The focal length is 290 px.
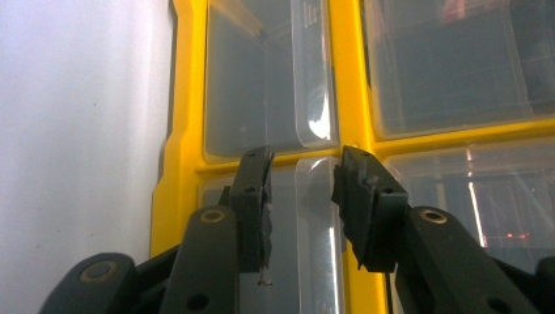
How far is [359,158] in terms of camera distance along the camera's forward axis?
0.279ft

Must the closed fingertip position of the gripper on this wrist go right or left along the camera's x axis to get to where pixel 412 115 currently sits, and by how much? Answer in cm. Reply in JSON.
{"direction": "right", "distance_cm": 4.2}

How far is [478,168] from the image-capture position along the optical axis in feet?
0.309

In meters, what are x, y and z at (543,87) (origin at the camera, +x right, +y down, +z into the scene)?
(0.084, -0.022, 0.089)

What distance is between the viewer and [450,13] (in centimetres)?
10.7

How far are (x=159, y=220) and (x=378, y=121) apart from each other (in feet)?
0.394

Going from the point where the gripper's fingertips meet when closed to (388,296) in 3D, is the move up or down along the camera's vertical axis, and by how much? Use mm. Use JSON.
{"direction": "down", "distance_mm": 42}

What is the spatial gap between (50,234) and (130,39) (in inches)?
4.23

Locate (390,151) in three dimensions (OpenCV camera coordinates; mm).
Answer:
(43, -2, 107)

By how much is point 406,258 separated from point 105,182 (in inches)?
5.36

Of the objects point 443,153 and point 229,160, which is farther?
point 229,160

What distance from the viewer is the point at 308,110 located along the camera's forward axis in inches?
4.64

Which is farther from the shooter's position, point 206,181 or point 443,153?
point 206,181

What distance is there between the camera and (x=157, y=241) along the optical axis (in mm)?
149

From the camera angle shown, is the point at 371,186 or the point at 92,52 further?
the point at 92,52

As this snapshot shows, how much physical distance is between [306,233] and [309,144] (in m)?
0.036

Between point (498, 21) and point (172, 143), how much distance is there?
153 mm

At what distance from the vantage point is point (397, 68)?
0.370ft

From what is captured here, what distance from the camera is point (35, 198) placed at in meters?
0.115

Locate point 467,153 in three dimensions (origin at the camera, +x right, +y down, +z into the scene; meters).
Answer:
(0.065, -0.001, 0.096)

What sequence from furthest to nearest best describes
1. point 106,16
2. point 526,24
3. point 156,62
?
point 156,62 → point 106,16 → point 526,24

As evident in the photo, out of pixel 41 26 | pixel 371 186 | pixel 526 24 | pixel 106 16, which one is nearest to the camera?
pixel 371 186

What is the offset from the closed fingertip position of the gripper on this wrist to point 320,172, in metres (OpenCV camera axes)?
(0.008, 0.000, 0.001)

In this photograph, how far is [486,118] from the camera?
0.311 ft

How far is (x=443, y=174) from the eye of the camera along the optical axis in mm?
101

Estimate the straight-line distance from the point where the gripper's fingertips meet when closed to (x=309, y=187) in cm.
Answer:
0.7

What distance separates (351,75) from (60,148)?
129 millimetres
